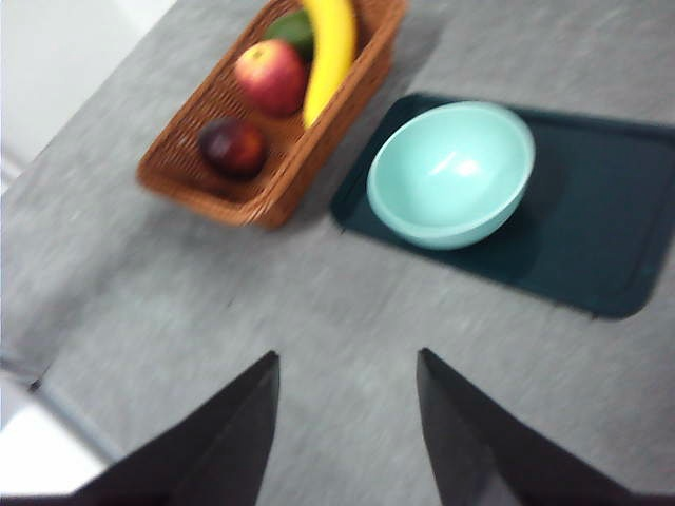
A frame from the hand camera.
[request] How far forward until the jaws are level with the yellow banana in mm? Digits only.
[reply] 414
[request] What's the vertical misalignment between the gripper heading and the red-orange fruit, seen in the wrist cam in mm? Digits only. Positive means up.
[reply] +65
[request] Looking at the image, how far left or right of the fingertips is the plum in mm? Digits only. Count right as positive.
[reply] -111
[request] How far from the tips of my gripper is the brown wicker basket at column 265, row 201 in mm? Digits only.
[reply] 302
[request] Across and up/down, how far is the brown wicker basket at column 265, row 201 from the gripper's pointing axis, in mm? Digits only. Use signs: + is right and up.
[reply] [-70, -35]
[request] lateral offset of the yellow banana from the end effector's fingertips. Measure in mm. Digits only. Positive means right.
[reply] -16
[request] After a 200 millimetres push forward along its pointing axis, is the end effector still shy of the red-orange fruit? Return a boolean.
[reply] true
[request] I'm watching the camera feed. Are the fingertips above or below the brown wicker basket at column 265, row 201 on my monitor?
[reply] below
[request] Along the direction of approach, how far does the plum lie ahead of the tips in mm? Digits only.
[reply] 371
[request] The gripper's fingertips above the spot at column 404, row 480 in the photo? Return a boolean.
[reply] true
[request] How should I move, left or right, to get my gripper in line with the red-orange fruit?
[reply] left
